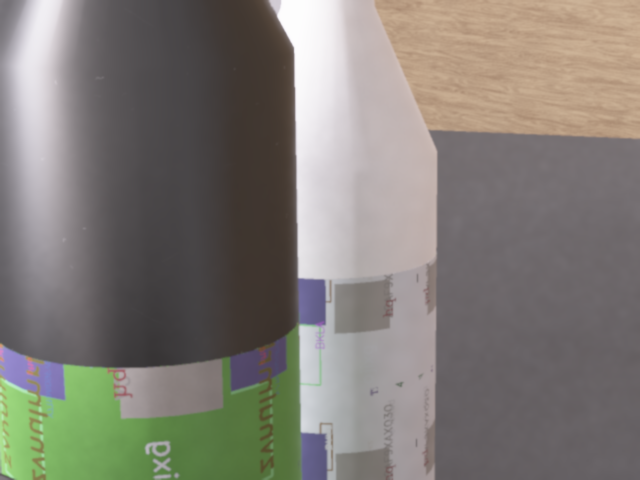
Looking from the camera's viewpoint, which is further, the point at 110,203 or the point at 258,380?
the point at 258,380

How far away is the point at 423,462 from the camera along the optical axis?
500 mm

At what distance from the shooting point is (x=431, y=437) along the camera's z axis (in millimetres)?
505

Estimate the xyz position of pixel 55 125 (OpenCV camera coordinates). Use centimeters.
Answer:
(-6.6, -2.9, 35.0)

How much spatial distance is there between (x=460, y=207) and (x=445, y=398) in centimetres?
50.4

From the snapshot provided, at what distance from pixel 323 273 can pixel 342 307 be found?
13 mm

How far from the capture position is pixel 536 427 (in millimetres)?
739

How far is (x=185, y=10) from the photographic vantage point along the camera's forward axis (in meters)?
0.351

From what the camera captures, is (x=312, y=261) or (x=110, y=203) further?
(x=312, y=261)

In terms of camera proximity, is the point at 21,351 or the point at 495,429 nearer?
the point at 21,351

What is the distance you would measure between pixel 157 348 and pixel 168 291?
1.6 centimetres

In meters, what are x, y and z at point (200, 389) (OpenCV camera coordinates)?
(-0.031, 0.039, 0.367)

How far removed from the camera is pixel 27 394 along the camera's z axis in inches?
14.76

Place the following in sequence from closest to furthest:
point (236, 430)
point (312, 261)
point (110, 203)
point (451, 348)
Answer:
point (110, 203)
point (236, 430)
point (312, 261)
point (451, 348)

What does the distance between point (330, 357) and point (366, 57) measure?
10.2 centimetres

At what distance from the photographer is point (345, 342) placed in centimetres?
47.0

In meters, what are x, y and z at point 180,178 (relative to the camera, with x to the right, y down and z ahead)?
(-0.035, -0.016, 0.353)

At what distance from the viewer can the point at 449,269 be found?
41.63 inches

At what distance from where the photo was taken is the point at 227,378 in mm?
371

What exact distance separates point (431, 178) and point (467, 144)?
1.127 meters

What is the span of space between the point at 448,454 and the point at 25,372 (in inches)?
14.49

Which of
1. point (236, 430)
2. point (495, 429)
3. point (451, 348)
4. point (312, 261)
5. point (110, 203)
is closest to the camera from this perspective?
point (110, 203)

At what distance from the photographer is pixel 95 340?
361mm
